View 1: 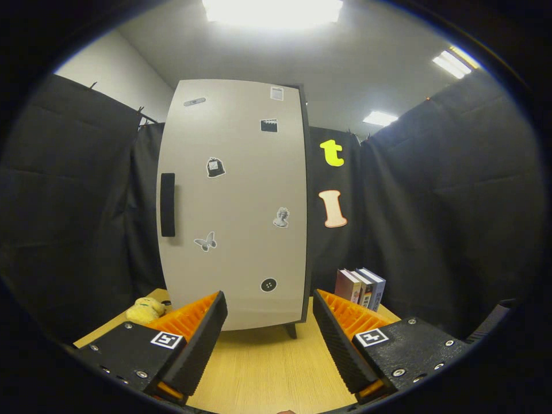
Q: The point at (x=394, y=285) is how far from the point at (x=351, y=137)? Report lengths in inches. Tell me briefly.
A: roughly 49.9 inches
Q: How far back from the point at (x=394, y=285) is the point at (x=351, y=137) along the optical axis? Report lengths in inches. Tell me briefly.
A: by 21.4 inches
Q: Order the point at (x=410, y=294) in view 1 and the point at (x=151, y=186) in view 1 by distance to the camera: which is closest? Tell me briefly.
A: The point at (x=410, y=294) in view 1 is in front.
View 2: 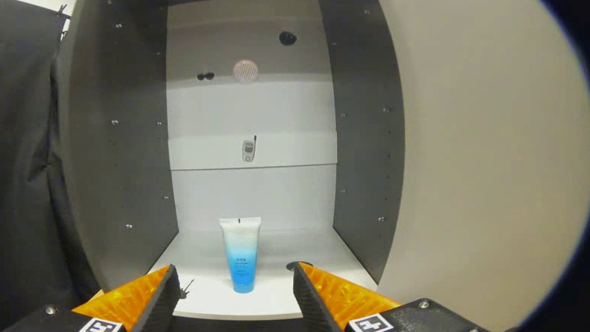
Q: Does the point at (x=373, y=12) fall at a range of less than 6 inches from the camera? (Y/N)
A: N.
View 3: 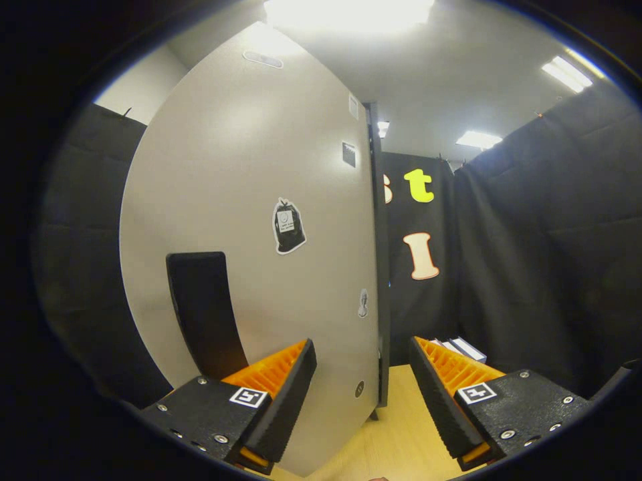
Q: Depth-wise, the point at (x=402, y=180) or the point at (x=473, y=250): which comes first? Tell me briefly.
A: The point at (x=473, y=250) is closest.
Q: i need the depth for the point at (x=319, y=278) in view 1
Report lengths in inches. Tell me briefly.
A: Looks like 44.4 inches.
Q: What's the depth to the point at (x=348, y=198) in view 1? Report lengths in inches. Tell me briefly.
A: Close to 49.8 inches.
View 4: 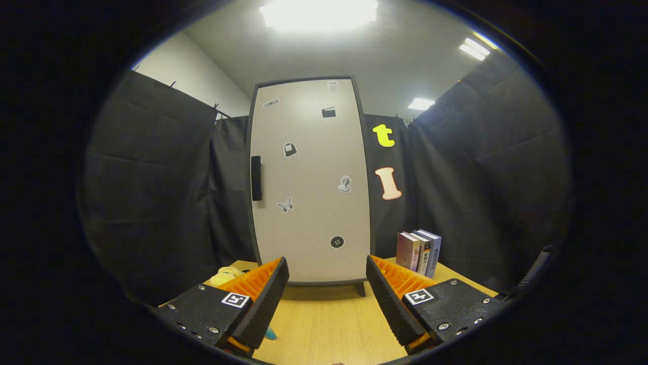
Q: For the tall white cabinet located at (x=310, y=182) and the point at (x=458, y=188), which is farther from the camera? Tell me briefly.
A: The point at (x=458, y=188) is farther.
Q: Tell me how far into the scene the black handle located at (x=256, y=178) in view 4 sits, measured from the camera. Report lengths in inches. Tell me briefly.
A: The depth is 16.4 inches.
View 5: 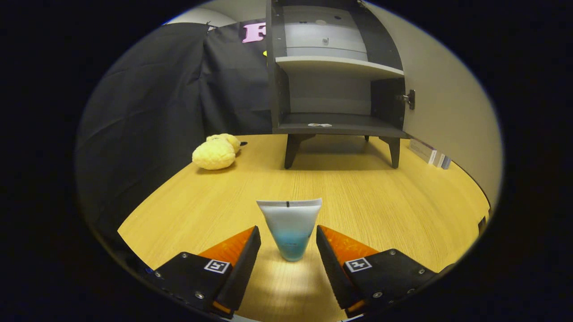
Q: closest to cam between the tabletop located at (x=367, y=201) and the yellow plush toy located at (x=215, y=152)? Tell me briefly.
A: I'd say the tabletop.
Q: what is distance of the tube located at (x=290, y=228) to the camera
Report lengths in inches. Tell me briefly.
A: Estimated at 4.5 inches.
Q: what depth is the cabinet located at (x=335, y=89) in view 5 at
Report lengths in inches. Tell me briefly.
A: Depth: 18.0 inches.
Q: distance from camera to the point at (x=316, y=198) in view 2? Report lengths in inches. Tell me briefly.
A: I'd say 20.0 inches.
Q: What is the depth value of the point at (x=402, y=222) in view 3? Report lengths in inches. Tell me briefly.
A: Approximately 45.0 inches.
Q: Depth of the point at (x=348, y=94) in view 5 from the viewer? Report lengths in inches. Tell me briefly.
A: I'd estimate 18.1 inches.
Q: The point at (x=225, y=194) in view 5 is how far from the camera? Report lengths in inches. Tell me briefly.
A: Approximately 11.4 inches.
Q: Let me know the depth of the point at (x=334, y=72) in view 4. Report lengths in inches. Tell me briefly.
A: Around 72.0 inches.
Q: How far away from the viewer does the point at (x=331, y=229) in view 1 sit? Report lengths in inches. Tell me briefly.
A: That's 47.6 inches.
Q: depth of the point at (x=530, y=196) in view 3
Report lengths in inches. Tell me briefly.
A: It's roughly 23.6 inches from the lens.
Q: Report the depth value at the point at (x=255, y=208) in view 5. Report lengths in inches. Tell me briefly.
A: Close to 9.9 inches.
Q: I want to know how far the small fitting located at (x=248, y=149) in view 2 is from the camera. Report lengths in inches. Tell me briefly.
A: Somewhere near 18.5 inches.
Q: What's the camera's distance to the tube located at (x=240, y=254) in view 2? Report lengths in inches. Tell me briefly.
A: About 10.7 inches from the camera.
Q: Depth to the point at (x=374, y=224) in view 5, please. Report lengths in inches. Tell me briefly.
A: Close to 7.5 inches.
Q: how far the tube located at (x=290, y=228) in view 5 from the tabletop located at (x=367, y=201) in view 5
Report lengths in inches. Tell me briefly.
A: I get 7.7 inches.
